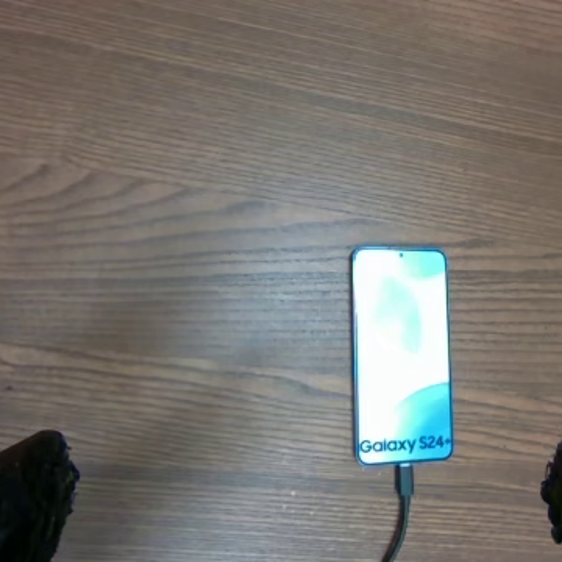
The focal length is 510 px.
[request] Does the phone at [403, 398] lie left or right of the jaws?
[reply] right
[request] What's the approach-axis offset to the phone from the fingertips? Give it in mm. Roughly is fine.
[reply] about 225mm
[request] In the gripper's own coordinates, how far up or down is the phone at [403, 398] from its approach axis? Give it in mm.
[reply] down: 168mm
